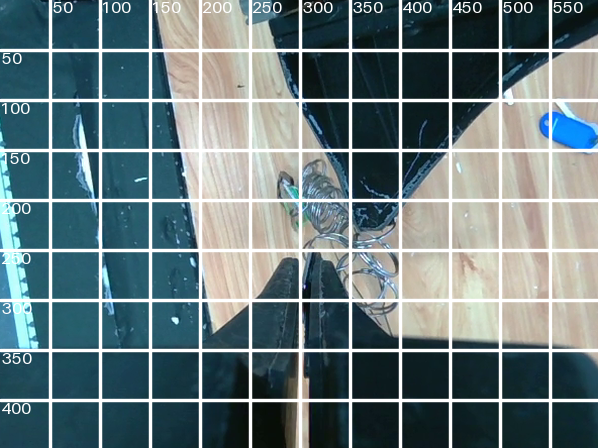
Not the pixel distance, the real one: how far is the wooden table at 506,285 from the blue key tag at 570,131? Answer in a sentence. As the crow flies, the wooden table at 506,285 to the blue key tag at 570,131 is 136 mm.
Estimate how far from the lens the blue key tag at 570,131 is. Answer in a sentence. From the viewpoint of this photo, the blue key tag at 570,131 is 347 mm away.
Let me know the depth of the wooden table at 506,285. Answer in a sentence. The wooden table at 506,285 is at a depth of 344 mm.
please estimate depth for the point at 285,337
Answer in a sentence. The point at 285,337 lies at roughly 82 mm from the camera.
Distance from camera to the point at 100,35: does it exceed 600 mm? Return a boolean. false
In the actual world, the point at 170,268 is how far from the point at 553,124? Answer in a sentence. The segment joining the point at 170,268 and the point at 553,124 has a length of 323 mm.
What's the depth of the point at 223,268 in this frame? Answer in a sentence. From the viewpoint of this photo, the point at 223,268 is 323 mm away.
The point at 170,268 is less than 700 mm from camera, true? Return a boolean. true
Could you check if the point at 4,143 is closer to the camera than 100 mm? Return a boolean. false
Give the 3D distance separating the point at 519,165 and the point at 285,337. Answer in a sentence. In the real scene, the point at 519,165 and the point at 285,337 are separated by 329 mm, point to point.
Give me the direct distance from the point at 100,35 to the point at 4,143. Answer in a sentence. The actual distance between the point at 100,35 and the point at 4,143 is close to 104 mm.
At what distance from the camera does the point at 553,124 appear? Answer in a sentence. The estimated depth of the point at 553,124 from the camera is 347 mm.
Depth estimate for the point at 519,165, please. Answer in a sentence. The point at 519,165 appears at a camera distance of 348 mm.
